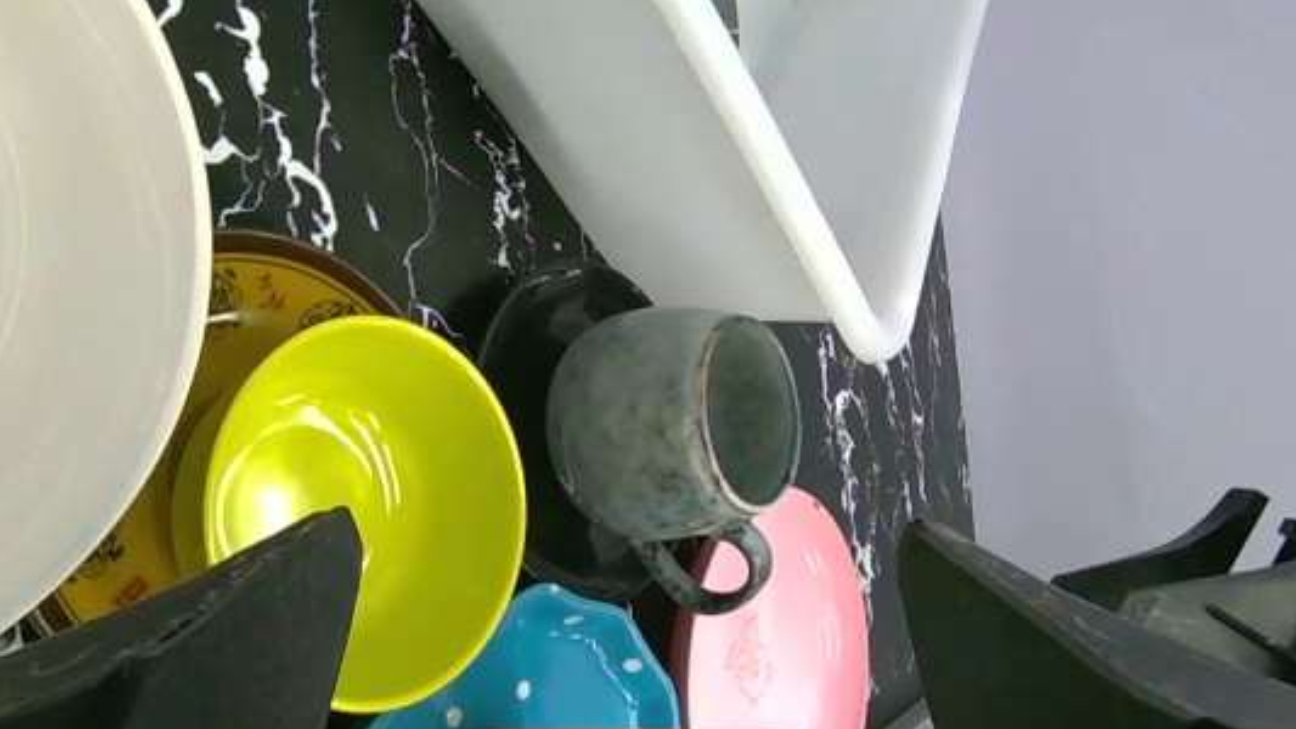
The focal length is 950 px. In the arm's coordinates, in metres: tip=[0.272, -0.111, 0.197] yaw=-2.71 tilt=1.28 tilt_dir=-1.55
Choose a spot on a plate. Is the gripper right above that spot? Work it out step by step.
Plate: at (40, 200)
Going straight down, the gripper lands at: (104, 560)
Offset right in the picture ≈ -0.050 m
Offset up in the picture ≈ 0.070 m
Picture right, in the arm's axes = (cos(yaw), sin(yaw)) = (cos(-2.71), sin(-2.71)) = (-0.908, -0.418)
Picture up, in the arm's axes = (-sin(yaw), cos(yaw)) = (0.418, -0.908)
Move = offset right × picture right + offset up × picture up = -0.050 × (-0.908, -0.418) + 0.070 × (0.418, -0.908) = (0.075, -0.043) m
Target = tip + move = (0.272, -0.111) + (0.075, -0.043) = (0.347, -0.154) m
Length of the move = √(0.075² + (-0.043)²) = 0.086 m
Lined up (within 0.02 m)? 0.086 ≥ 0.02, so no
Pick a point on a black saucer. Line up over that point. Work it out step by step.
Black saucer: at (575, 552)
Going straight down, the gripper lands at: (104, 560)
Offset right in the picture ≈ 0.181 m
Offset up in the picture ≈ 0.013 m
Picture right, in the arm's axes = (cos(yaw), sin(yaw)) = (cos(-2.71), sin(-2.71)) = (-0.908, -0.418)
Picture up, in the arm's axes = (-sin(yaw), cos(yaw)) = (0.418, -0.908)
Move = offset right × picture right + offset up × picture up = 0.181 × (-0.908, -0.418) + 0.013 × (0.418, -0.908) = (-0.159, -0.087) m
Target = tip + move = (0.272, -0.111) + (-0.159, -0.087) = (0.113, -0.198) m
Length of the move = √((-0.159)² + (-0.087)²) = 0.181 m
Lined up before the move (within 0.02 m)? 0.181 ≥ 0.02, so no
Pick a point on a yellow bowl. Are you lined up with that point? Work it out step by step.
Yellow bowl: at (363, 416)
Going straight down, the gripper lands at: (104, 560)
Offset right in the picture ≈ 0.068 m
Offset up in the picture ≈ 0.050 m
Picture right, in the arm's axes = (cos(yaw), sin(yaw)) = (cos(-2.71), sin(-2.71)) = (-0.908, -0.418)
Picture up, in the arm's axes = (-sin(yaw), cos(yaw)) = (0.418, -0.908)
Move = offset right × picture right + offset up × picture up = 0.068 × (-0.908, -0.418) + 0.050 × (0.418, -0.908) = (-0.041, -0.074) m
Target = tip + move = (0.272, -0.111) + (-0.041, -0.074) = (0.231, -0.185) m
Length of the move = √((-0.041)² + (-0.074)²) = 0.085 m
Lined up (within 0.02 m)? 0.085 ≥ 0.02, so no
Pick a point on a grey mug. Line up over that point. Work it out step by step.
Grey mug: at (672, 411)
Going straight down, the gripper lands at: (104, 560)
Offset right in the picture ≈ 0.157 m
Offset up in the picture ≈ 0.061 m
Picture right, in the arm's axes = (cos(yaw), sin(yaw)) = (cos(-2.71), sin(-2.71)) = (-0.908, -0.418)
Picture up, in the arm's axes = (-sin(yaw), cos(yaw)) = (0.418, -0.908)
Move = offset right × picture right + offset up × picture up = 0.157 × (-0.908, -0.418) + 0.061 × (0.418, -0.908) = (-0.117, -0.121) m
Target = tip + move = (0.272, -0.111) + (-0.117, -0.121) = (0.155, -0.232) m
Length of the move = √((-0.117)² + (-0.121)²) = 0.168 m
Lined up before the move (within 0.02 m)? 0.168 ≥ 0.02, so no
